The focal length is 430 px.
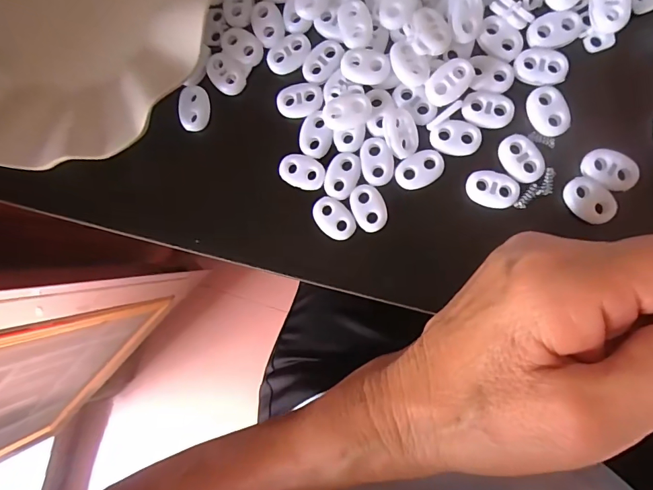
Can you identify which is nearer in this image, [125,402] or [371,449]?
[371,449]

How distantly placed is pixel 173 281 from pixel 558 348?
2.672 ft

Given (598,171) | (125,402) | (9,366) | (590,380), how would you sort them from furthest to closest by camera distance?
(125,402)
(9,366)
(598,171)
(590,380)

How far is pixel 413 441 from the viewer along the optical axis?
14.8cm

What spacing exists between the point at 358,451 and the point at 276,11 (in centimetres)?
20.2

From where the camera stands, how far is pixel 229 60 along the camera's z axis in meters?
0.213

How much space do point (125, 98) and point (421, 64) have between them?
145 mm

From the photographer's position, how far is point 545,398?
0.385ft

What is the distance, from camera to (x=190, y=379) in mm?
1204

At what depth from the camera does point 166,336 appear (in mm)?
1072

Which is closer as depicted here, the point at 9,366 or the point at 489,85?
the point at 489,85

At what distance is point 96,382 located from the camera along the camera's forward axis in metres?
0.917

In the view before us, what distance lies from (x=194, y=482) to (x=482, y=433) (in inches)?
5.39

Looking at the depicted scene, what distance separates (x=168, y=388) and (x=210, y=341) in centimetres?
17.6

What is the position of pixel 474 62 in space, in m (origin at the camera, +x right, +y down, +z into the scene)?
(0.069, -0.085, 0.197)

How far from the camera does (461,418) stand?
0.440 feet

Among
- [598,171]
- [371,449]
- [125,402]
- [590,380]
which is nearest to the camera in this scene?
[590,380]

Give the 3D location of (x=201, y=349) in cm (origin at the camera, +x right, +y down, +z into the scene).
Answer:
(-34.6, 28.9, 117.4)

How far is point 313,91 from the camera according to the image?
0.206m

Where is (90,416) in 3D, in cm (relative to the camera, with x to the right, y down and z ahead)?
(-57.8, 41.9, 104.0)

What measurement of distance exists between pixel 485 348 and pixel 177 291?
80.9 cm

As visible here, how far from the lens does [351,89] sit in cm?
19.7

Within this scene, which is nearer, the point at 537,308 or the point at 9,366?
the point at 537,308
